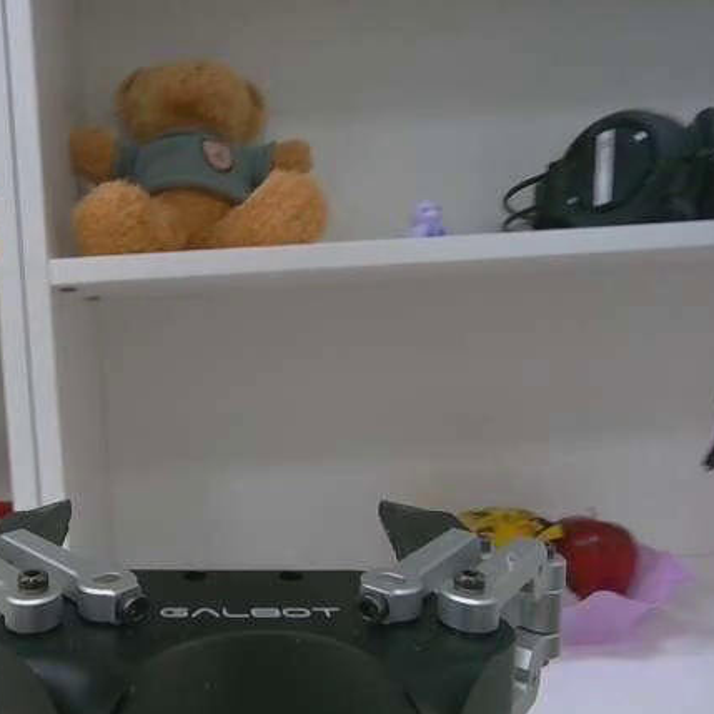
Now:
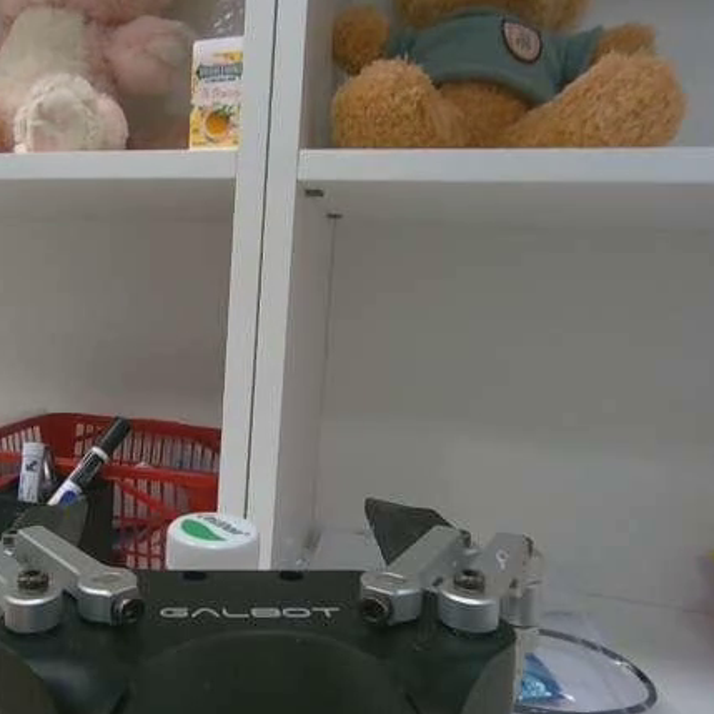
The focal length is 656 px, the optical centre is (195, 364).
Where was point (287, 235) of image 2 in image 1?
[48, 331]
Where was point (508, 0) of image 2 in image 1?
[204, 123]
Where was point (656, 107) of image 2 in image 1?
[309, 211]
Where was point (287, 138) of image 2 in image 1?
[37, 248]
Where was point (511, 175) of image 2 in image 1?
[215, 269]
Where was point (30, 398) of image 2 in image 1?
out of view
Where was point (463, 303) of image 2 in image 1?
[212, 359]
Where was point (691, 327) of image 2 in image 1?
[378, 356]
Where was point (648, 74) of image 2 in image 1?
[301, 187]
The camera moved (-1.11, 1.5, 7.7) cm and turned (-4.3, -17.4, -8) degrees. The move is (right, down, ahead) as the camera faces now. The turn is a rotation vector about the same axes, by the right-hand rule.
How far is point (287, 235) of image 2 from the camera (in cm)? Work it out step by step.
Match in image 1: (48, 331)
Lens distortion: small
Without the rotation = (48, 331) rotated by (4.3, 17.4, 8) degrees = (258, 276)
Parallax in y = 276 - 235 = 41 px
Pixels from centre = 276 - 364 = -88 px
Depth = (focal length × move down - pixels from centre × move ahead) / parallax = (656 × 1.5 - (-88) × 7.7) / 41 = (984 - (-677.6)) / 41 = 1661.6 / 41 = 40.5 cm
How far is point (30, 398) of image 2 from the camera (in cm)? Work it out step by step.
Match in image 1: out of view, so can't triangulate
Depth by eye ≈ 74.5 cm
